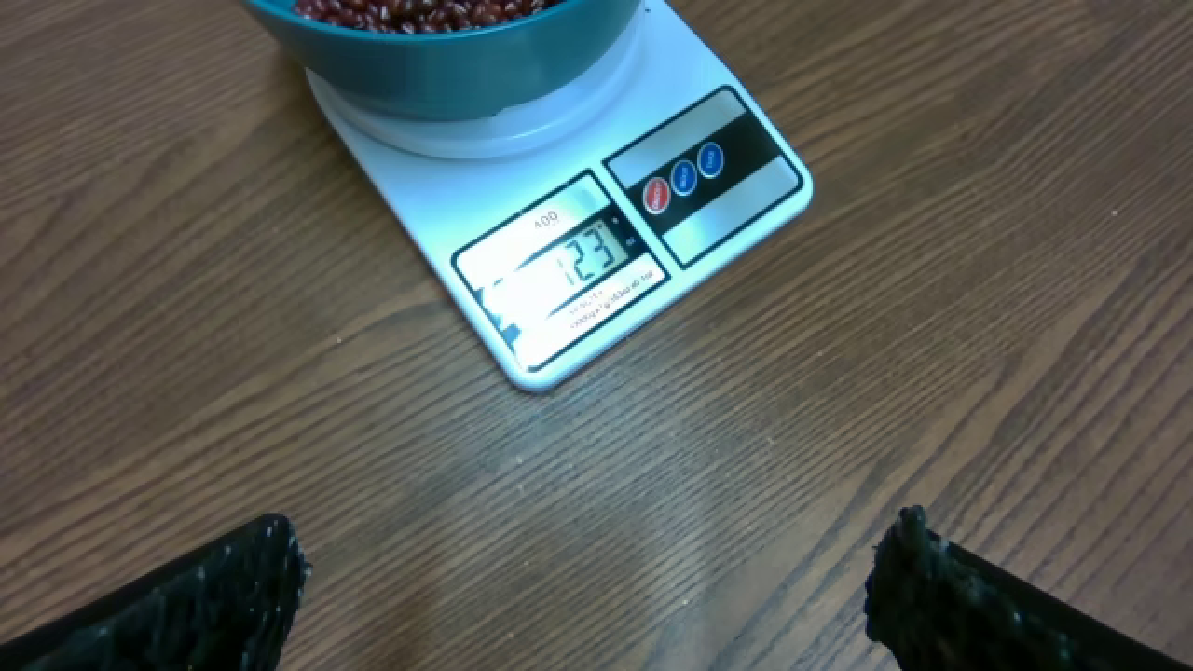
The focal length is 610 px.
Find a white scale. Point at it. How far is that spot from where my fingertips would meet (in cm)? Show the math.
Where the fingertips would meet: pixel (594, 551), depth ≈ 9.5 cm
White scale: pixel (578, 204), depth ≈ 24.2 cm
Ahead = object depth - fingertip depth = 24.2 - 9.5 = 14.7 cm
Right of the fingertips ≈ -0.8 cm
Down from the fingertips ≈ -8.7 cm
Total distance = √(ahead² + right² + down²) = √(14.7² + (-0.8)² + (-8.7)²) = 17.1 cm
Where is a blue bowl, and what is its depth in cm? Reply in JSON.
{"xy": [453, 75], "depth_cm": 18.4}
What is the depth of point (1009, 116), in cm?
28.6
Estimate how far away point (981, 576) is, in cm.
7.4
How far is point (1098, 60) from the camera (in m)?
0.30
